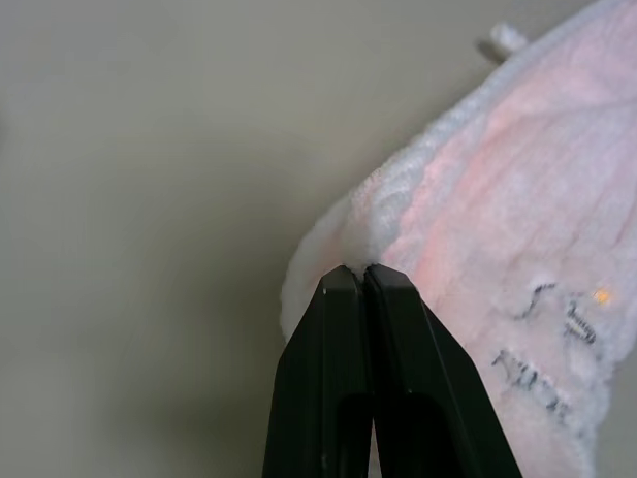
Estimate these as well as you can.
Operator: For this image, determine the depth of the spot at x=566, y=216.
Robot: 14.0 cm
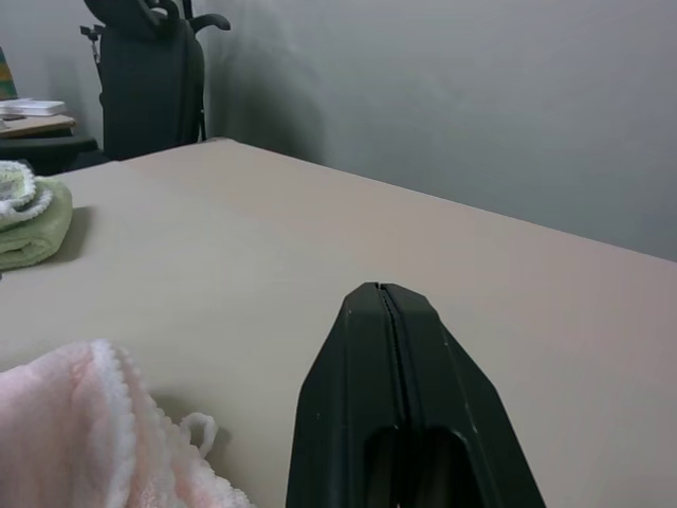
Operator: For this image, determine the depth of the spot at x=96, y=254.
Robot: 40.0 cm
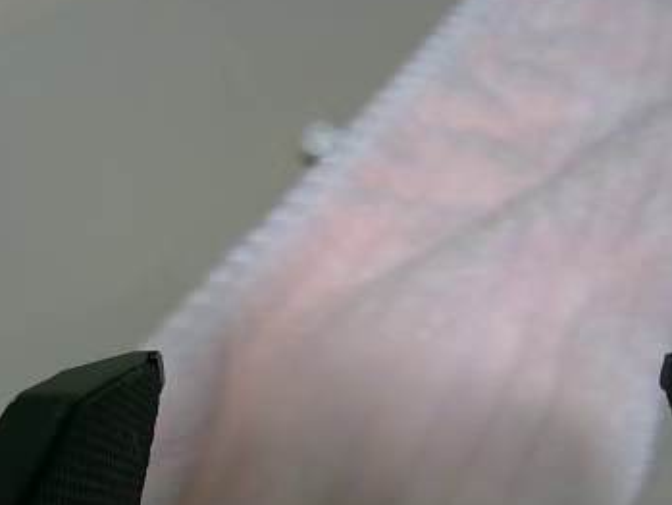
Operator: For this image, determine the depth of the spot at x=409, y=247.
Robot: 22.1 cm
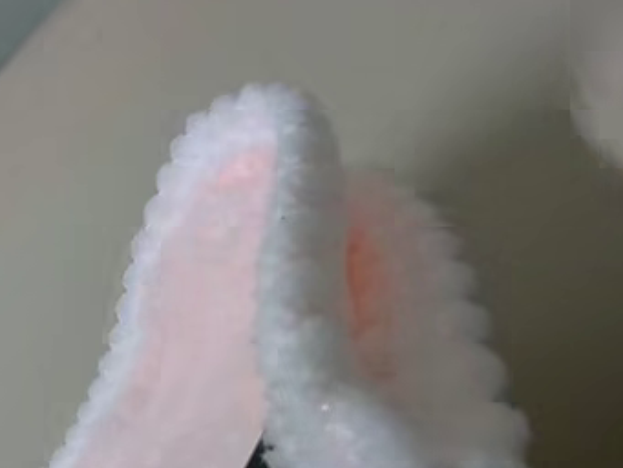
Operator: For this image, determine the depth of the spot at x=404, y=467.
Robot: 6.1 cm
